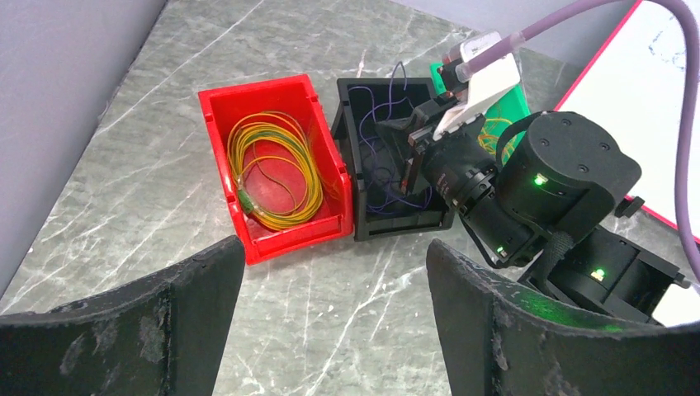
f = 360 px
**Question:** Left or right: which way must the jaws travel to line up with the small red box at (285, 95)? Answer in JSON.
**Answer:** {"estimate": "left"}

**Question:** Question for the scene: gripper goes 300 millimeters ahead in its facing direction — is the black bin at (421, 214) still beyond it? Answer in JSON.
**Answer:** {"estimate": false}

**Question:** Need the left-right offset of the black bin wrt the fingertips. Answer in millimetres. Roughly is fine. Answer in JSON. Use signs: + is right.
**Answer:** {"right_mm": 87}

**Question:** Along the approach direction, how far must the gripper still advance to reach the small red box? Answer in millimetres. Roughly is fine. Answer in JSON.
**Answer:** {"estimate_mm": 266}

